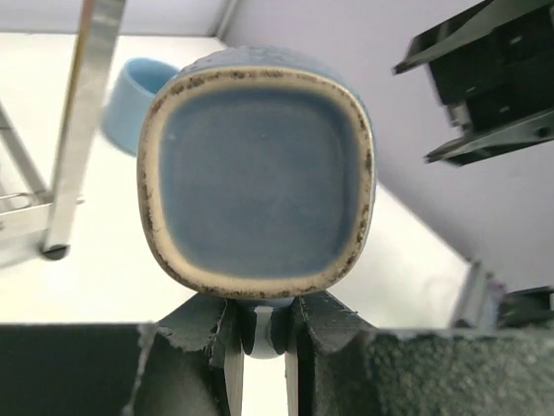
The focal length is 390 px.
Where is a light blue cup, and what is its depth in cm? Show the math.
Pixel: (144, 75)
Opposite edges: (113, 142), (155, 59)
Size in pixels = sqrt((155 - 113)^2 + (142 - 59)^2) = 93 px
Physical size: about 11.7 cm
Distance = focal length * physical size / size in pixels = 390 * 11.7 / 93 = 49.1 cm
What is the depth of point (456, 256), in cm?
70.3
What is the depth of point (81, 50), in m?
0.224
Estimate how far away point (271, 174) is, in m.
0.077
